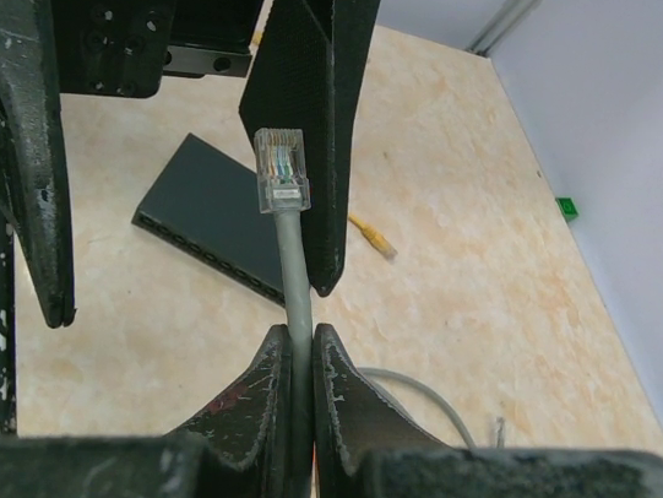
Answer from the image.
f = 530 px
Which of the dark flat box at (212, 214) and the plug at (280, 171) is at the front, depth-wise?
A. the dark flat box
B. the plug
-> B.
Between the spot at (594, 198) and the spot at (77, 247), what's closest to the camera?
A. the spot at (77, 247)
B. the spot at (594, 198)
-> A.
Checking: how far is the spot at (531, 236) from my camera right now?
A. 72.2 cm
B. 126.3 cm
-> A.
